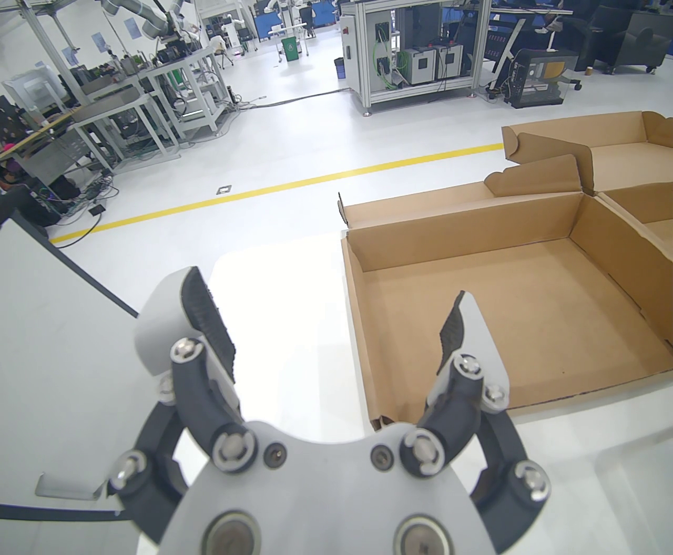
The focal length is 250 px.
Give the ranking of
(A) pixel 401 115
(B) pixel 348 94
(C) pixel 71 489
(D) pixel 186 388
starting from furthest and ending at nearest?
1. (B) pixel 348 94
2. (A) pixel 401 115
3. (C) pixel 71 489
4. (D) pixel 186 388

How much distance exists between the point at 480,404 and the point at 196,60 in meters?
4.06

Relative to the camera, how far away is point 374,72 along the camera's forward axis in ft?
8.01

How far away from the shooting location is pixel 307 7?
179.15 inches

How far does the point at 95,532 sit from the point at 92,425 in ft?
0.58

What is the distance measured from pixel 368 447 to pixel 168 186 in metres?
3.02

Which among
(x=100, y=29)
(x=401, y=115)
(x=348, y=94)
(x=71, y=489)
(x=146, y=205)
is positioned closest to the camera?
(x=71, y=489)

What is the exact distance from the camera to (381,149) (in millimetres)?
2115

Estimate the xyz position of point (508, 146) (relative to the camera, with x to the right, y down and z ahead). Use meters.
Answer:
(0.338, -0.253, 0.453)

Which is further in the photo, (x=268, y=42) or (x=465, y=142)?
(x=268, y=42)

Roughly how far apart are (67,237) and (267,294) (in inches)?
117.99

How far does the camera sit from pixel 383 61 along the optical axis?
2.39 metres

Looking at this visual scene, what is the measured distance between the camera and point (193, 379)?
0.07 metres

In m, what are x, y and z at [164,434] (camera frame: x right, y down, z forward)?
(-0.050, 0.047, 0.074)

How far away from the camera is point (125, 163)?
312.0 cm

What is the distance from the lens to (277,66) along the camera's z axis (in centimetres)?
477.7

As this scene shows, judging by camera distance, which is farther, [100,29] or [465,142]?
[100,29]

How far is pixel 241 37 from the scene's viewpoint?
5.19 metres

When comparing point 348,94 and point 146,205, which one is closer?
point 146,205

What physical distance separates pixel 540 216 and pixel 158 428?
43.0 centimetres

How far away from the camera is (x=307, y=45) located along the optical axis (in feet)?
16.30

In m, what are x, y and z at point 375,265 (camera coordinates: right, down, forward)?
(0.067, -0.022, 0.355)
